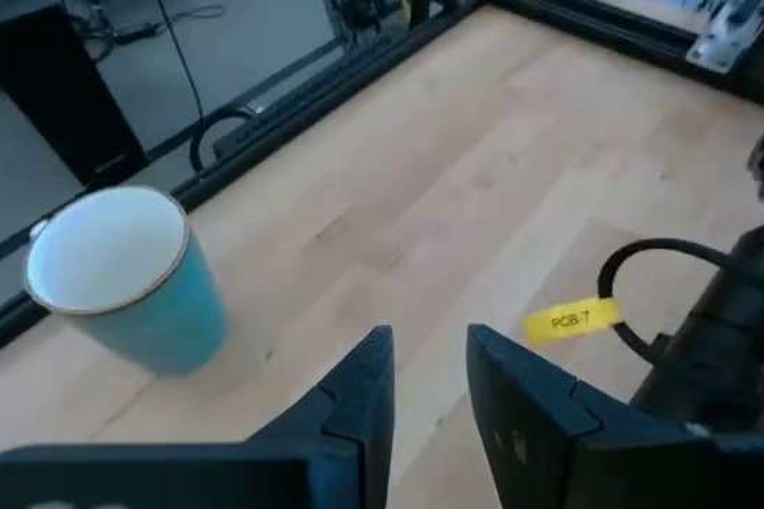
- Robot, how far are your fingertips from the cup? No need to be exact.
- Roughly 21 centimetres
